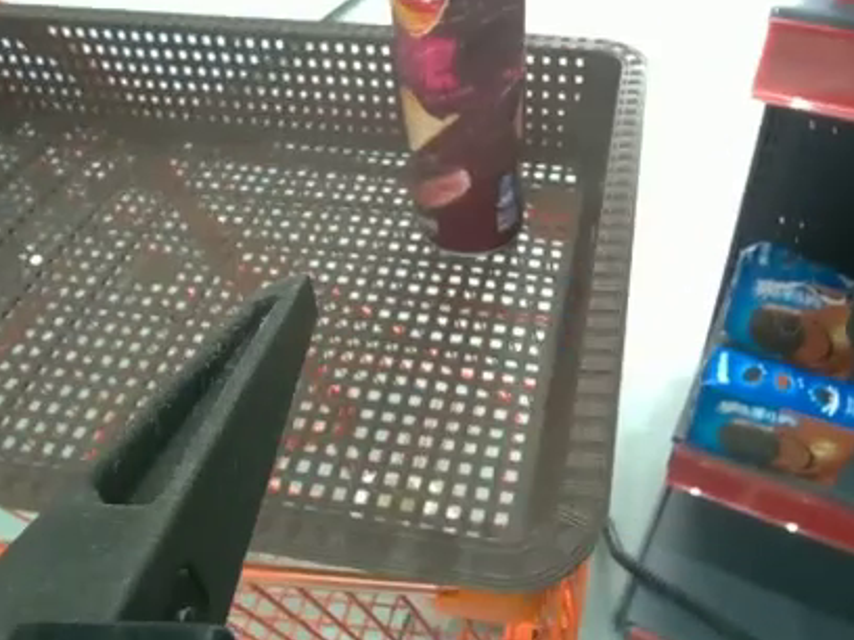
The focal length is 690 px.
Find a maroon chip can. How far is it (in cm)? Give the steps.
Pixel: (461, 95)
Edges: (402, 105), (522, 105)
Size in pixels = 522 - 402 = 120 px
Real size: about 5.9 cm
Distance = focal length * real size / size in pixels = 690 * 5.9 / 120 = 33.9 cm
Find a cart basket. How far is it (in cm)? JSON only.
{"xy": [172, 231], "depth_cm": 42.1}
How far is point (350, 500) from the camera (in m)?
0.31
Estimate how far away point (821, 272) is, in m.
0.62
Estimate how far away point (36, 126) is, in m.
0.49
